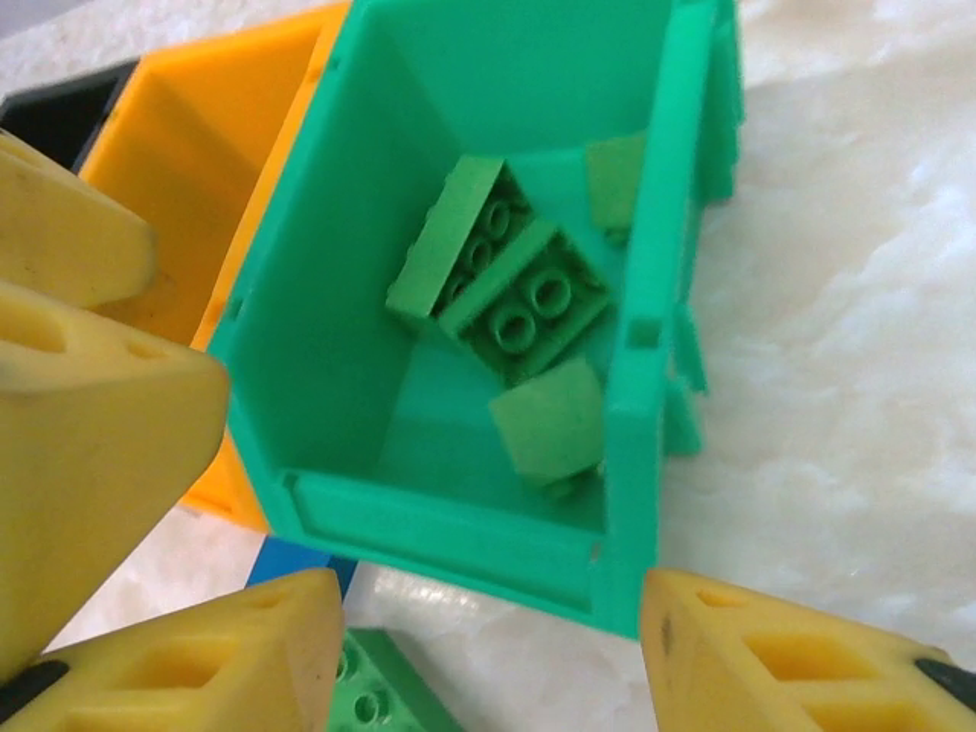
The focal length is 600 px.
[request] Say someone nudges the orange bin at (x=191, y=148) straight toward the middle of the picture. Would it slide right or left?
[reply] right
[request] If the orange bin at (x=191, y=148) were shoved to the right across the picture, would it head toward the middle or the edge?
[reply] the middle
